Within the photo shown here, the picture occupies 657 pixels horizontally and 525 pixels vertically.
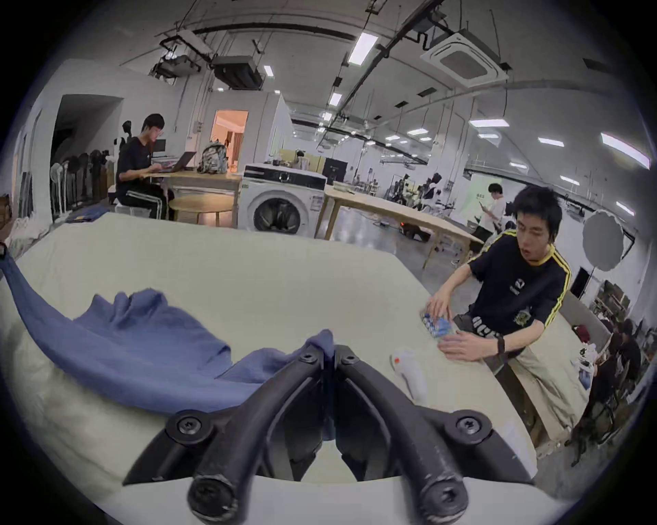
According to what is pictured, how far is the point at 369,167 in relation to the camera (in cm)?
730.2

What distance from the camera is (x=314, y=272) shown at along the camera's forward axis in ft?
2.186

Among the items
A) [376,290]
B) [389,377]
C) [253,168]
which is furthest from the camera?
[253,168]

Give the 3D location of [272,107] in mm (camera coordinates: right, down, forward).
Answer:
(-1685, -4711, 4516)

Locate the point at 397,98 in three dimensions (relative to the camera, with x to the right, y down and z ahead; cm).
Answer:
(296.6, -701.6, 603.0)

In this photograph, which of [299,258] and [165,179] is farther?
[165,179]

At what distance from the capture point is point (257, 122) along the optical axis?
463.9 centimetres

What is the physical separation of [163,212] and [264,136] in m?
5.021

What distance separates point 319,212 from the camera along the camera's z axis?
138.1 centimetres

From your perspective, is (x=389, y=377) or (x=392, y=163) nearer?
(x=389, y=377)

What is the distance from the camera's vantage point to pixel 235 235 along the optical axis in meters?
0.790

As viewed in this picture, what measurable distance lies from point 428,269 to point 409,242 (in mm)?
1280

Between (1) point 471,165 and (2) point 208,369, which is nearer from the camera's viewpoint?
(2) point 208,369

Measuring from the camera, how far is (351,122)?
6.865 m

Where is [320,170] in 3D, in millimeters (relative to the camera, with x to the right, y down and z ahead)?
(-308, -3702, 7239)

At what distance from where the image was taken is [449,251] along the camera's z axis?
4.006 m

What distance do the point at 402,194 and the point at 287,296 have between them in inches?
258.42

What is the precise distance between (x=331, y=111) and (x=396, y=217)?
25.311 feet

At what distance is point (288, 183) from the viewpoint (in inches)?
48.88

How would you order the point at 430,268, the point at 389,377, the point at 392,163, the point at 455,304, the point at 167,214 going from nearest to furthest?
the point at 389,377 < the point at 167,214 < the point at 455,304 < the point at 430,268 < the point at 392,163

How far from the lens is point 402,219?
147.3cm

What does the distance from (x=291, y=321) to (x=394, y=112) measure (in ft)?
31.537

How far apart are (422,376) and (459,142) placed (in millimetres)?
7304
